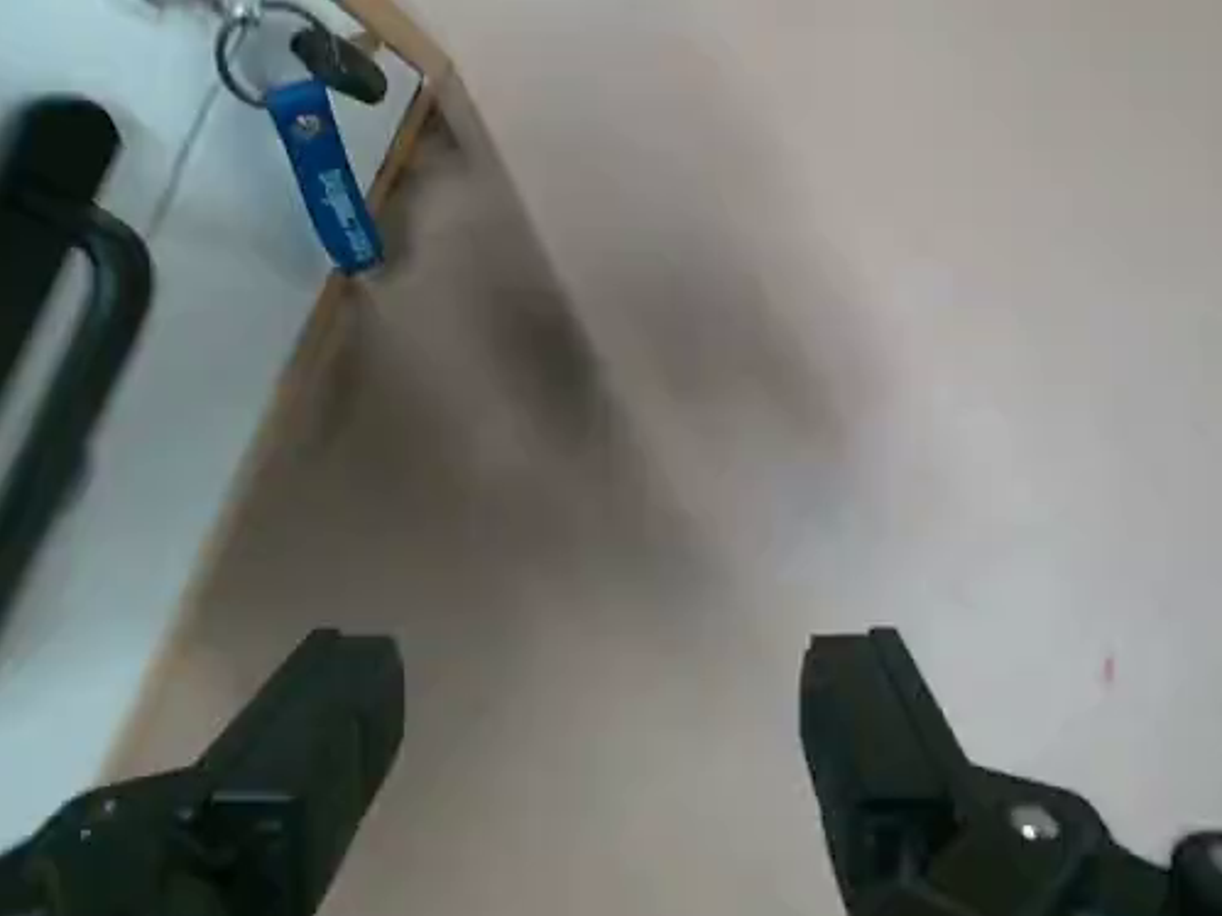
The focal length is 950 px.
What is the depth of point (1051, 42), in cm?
33.2
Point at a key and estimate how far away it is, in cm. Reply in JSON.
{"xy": [329, 57], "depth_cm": 25.0}
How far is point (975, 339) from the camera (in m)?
0.332
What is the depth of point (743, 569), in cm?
34.1
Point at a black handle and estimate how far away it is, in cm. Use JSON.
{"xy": [35, 216], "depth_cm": 20.2}
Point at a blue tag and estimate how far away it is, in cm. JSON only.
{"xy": [302, 106], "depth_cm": 25.1}
